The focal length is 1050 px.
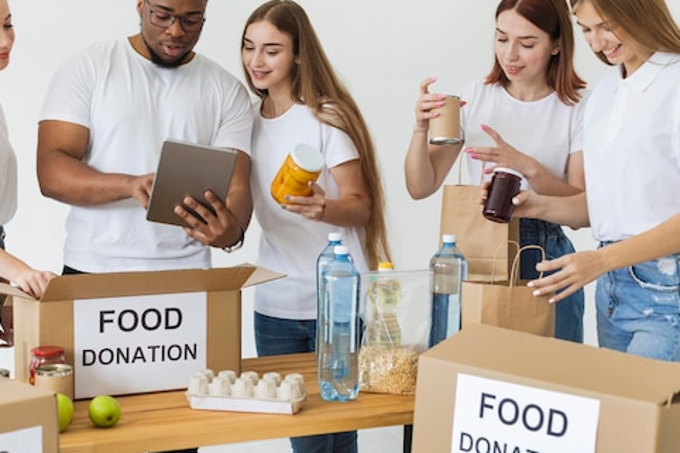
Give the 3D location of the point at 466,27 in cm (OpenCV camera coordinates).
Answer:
(57, -90, 477)

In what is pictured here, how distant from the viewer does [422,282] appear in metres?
1.98

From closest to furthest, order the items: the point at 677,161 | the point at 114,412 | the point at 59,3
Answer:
the point at 114,412 → the point at 677,161 → the point at 59,3

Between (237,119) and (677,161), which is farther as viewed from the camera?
(237,119)

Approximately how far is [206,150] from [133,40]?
0.60 metres

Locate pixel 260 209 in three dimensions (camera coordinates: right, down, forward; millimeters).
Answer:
(-200, -43, 2627)

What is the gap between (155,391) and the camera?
6.32 ft

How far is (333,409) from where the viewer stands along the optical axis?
1848 millimetres

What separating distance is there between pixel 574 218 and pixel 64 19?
2.48 meters

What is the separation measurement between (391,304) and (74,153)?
2.98ft

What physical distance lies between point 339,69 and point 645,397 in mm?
3262

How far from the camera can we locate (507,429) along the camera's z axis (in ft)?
5.12

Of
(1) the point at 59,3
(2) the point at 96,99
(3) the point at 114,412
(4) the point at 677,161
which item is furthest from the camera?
(1) the point at 59,3

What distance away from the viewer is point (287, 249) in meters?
2.60

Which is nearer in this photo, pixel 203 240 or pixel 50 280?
pixel 50 280

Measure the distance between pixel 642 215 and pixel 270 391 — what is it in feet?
2.71

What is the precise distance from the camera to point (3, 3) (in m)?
2.49

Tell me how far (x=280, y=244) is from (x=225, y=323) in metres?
0.66

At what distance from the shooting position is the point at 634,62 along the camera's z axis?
2.14 metres

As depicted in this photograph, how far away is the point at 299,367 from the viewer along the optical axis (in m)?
2.15

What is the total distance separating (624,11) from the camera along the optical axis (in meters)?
2.04

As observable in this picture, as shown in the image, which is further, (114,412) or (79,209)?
(79,209)

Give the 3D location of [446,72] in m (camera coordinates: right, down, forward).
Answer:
(0.48, -0.70, 4.75)
